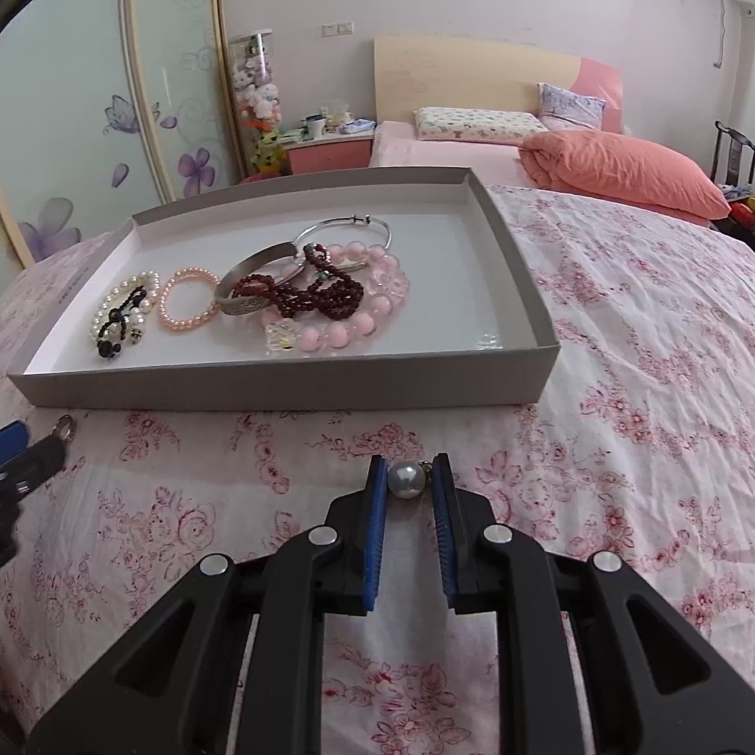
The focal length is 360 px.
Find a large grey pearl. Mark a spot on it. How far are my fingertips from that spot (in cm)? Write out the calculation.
Where the fingertips would meet: at (413, 476), depth ≈ 12.9 cm
Large grey pearl: at (405, 478), depth ≈ 11.5 cm
Forward = object depth − fingertip depth = 11.5 − 12.9 = -1.4 cm
Right of the fingertips ≈ -0.3 cm
Down from the fingertips ≈ -0.3 cm
Distance = √(forward² + right² + down²) = √((-1.4)² + (-0.3)² + (-0.3)²) = 1.5 cm
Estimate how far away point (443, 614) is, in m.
0.10
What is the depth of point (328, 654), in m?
0.09
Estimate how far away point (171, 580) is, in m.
0.10
